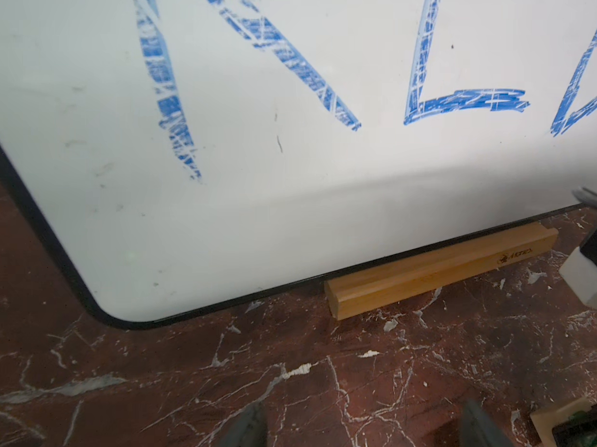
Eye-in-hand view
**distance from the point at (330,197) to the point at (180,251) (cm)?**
7.9 cm

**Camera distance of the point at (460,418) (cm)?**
21.9 cm

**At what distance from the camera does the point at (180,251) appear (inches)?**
6.8 in

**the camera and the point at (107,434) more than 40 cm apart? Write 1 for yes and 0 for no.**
0

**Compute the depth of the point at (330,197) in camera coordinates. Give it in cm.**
17.8 cm

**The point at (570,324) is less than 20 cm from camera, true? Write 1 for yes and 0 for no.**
0

